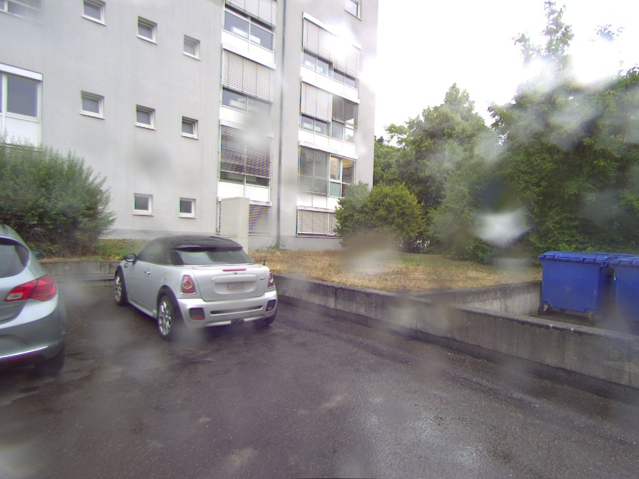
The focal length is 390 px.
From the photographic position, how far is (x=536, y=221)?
12.2 metres

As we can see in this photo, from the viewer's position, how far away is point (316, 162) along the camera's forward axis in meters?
21.0

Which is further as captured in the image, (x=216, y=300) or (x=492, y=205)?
(x=492, y=205)

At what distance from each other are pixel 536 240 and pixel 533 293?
434cm

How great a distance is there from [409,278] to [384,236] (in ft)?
30.5

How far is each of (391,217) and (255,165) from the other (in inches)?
258

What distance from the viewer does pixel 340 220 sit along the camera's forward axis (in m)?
18.2

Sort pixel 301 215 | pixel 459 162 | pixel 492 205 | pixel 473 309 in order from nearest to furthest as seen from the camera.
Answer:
1. pixel 473 309
2. pixel 492 205
3. pixel 459 162
4. pixel 301 215

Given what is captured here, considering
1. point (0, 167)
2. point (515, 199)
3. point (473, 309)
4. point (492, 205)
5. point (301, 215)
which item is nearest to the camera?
point (473, 309)

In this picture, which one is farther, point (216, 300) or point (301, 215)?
point (301, 215)

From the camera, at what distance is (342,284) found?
21.1 ft

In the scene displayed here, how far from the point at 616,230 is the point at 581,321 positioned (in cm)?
637

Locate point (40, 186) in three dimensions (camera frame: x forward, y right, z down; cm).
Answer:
(858, -588, -108)

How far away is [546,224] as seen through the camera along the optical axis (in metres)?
11.6

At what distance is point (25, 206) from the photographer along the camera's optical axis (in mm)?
8324

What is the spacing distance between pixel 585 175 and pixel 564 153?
299 centimetres

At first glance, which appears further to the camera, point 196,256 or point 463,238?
point 463,238

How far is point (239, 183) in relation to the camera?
17.6 meters

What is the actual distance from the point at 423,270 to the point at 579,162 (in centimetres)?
595

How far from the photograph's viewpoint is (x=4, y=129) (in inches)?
478

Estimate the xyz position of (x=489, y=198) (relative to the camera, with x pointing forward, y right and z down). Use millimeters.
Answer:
(12995, 5709, -1313)

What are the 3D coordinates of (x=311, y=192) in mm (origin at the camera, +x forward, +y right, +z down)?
(20630, -417, -2379)

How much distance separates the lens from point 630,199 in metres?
10.2
